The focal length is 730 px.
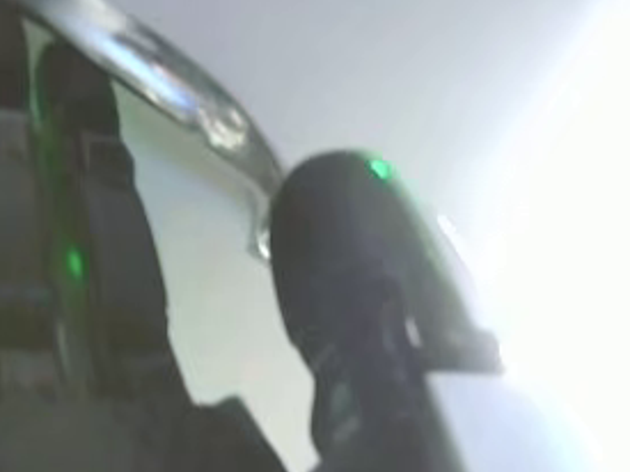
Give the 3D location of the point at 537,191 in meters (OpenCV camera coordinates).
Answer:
(0.073, -0.014, 0.265)

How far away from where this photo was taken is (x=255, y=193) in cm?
22.3

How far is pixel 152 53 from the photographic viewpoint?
0.194 meters

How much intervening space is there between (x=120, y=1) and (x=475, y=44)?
0.116m

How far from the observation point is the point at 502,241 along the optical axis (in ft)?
0.850

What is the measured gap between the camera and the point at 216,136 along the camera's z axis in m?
0.210

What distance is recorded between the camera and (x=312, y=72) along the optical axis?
0.763 feet

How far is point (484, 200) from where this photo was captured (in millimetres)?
257

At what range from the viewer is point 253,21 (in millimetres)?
224

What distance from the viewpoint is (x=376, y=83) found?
0.793 feet

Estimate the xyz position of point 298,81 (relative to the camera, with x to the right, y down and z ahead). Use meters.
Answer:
(-0.006, -0.047, 0.231)

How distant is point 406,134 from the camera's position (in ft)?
0.806

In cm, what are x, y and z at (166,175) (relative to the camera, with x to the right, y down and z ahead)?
(-4.3, -1.8, 21.3)
